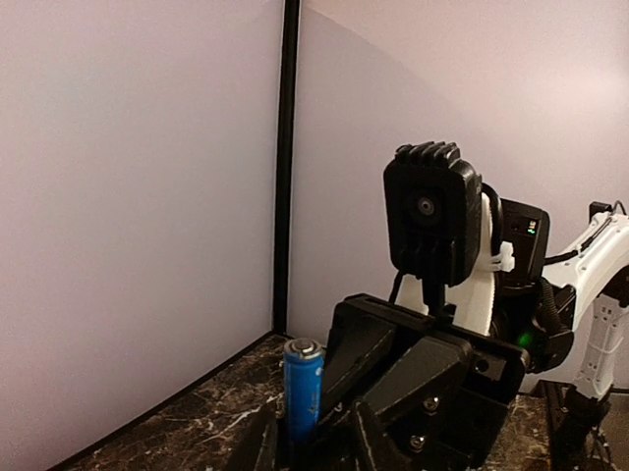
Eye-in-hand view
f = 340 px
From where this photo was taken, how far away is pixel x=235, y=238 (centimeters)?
About 76.5 cm from the camera.
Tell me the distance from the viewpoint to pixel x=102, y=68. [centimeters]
Maybe 40.5 cm.
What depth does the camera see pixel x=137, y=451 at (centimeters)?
Around 43.4 cm.
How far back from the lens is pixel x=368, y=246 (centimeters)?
Pixel x=368, y=246 sits about 81.3 cm away.
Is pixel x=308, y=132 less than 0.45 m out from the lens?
nope
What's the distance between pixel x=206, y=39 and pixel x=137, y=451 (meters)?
About 0.771 m.
